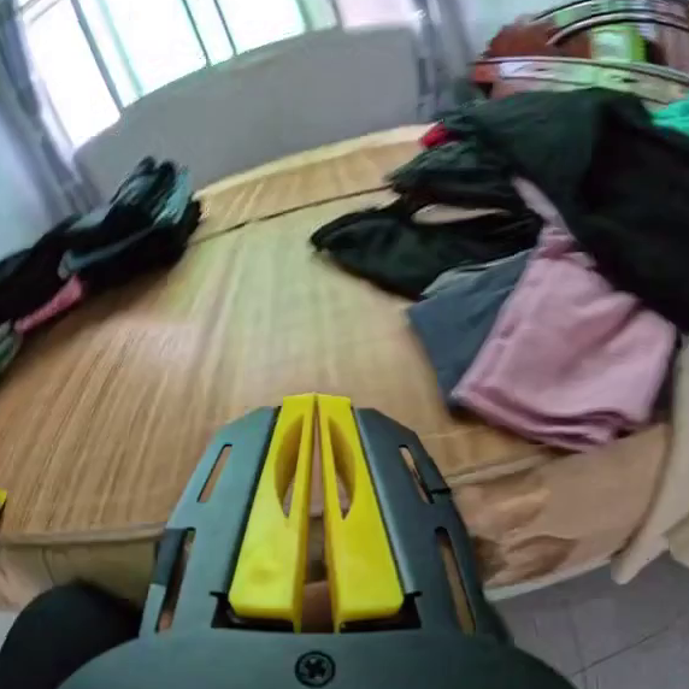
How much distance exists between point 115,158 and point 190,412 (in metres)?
3.10

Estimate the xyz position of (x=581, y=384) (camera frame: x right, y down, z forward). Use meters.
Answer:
(0.236, 0.029, 0.290)

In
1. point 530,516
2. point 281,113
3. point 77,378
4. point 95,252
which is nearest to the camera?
point 530,516

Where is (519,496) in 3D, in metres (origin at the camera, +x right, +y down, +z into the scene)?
(0.162, 0.129, 0.260)

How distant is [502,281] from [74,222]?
126.9cm

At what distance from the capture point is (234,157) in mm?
2428

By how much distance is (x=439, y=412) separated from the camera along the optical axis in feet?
1.07

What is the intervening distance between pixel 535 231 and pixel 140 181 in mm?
1111

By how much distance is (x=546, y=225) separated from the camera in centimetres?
45.8

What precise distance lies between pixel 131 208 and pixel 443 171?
0.81 metres

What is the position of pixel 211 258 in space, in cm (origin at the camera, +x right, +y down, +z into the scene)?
(-34.0, -23.5, 83.6)

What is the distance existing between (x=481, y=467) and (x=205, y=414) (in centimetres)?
32.9

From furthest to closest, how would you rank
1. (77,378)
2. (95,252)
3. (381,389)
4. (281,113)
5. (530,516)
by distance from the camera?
(281,113) → (95,252) → (77,378) → (381,389) → (530,516)

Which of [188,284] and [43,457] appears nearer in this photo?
[43,457]

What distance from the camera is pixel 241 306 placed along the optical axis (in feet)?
1.94

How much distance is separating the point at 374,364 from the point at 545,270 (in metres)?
0.24

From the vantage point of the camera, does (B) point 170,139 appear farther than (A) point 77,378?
Yes

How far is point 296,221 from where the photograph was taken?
87.0 cm

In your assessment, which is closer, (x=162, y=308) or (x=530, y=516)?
(x=530, y=516)

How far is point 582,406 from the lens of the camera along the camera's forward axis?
0.894ft

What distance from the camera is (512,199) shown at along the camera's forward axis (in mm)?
532

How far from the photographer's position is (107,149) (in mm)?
2259

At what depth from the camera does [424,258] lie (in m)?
0.54
